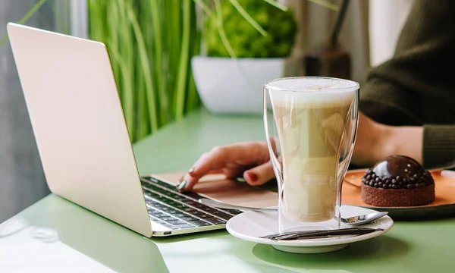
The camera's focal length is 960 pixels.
Give me the range from the camera to the laptop located at (96, 139).
(A) 86.6 centimeters
(B) 42.1 centimeters
A
need distance the tall glass of latte located at (309, 146) to the white saucer located at (312, 246)
(A) 4.7 centimeters
(B) 15.8 centimeters
(C) 8.7 centimeters
(D) 2.6 centimeters
C
Estimate depth: the metal spoon located at (344, 221).
(A) 161.5 centimeters
(B) 85.4 centimeters
B
Tell me how far into the scene the surface at (198, 171) sits, measured from the camera.
(A) 102.9 centimeters
(B) 226.9 centimeters
(C) 337.0 centimeters
(D) 152.8 centimeters
A
Estimate the distance from the camera to the white saucer located at (312, 246).
(A) 79.8 centimeters
(B) 51.7 centimeters
A
What's the distance from my viewpoint to the laptop keyboard located at (180, 207)?
(A) 55.1 centimeters
(B) 94.8 centimeters
B
Which is more close to camera, the surface at (347, 189) or the tall glass of latte located at (309, 146)?
(A) the surface at (347, 189)
(B) the tall glass of latte located at (309, 146)
B
